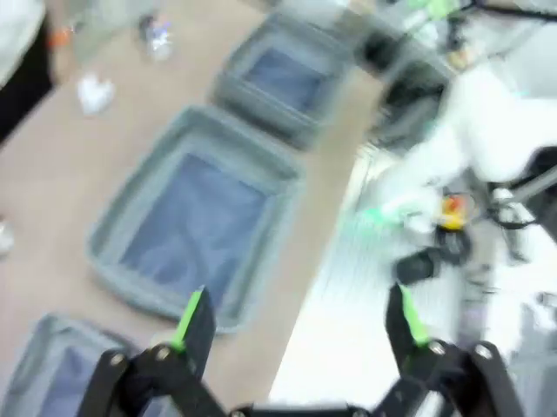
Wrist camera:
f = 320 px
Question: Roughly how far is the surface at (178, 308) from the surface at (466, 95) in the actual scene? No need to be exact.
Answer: approx 65 cm

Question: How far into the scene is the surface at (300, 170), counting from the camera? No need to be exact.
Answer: Looks like 49 cm.

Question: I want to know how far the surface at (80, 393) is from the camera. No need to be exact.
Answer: It's roughly 31 cm from the lens.

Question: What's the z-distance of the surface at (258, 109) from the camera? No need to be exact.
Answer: Estimated at 54 cm.

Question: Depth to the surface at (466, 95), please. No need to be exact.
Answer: Roughly 54 cm from the viewpoint.

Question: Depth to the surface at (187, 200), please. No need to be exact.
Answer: I'd estimate 48 cm.

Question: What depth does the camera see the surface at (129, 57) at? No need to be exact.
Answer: 54 cm.

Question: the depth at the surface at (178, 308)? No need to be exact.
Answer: Looks like 34 cm.

